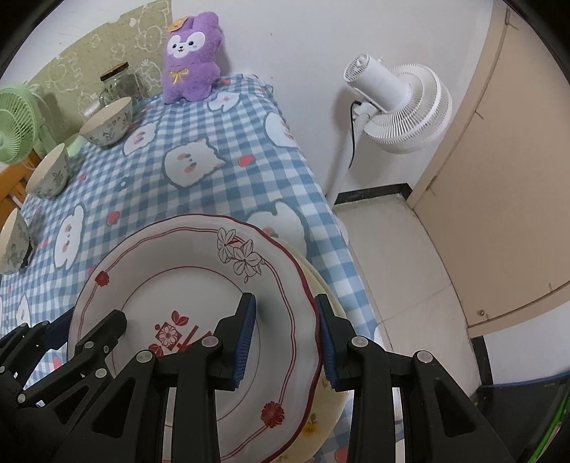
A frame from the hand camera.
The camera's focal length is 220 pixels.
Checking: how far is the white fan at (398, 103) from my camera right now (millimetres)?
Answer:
around 396 millimetres
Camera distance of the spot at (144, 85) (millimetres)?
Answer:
around 358 millimetres
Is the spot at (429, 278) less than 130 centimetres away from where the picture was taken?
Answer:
yes
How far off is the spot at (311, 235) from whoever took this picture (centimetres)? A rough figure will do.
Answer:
around 21 centimetres
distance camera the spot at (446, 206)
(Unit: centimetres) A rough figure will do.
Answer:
around 87 centimetres
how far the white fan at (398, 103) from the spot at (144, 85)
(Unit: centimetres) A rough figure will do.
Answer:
around 63 centimetres
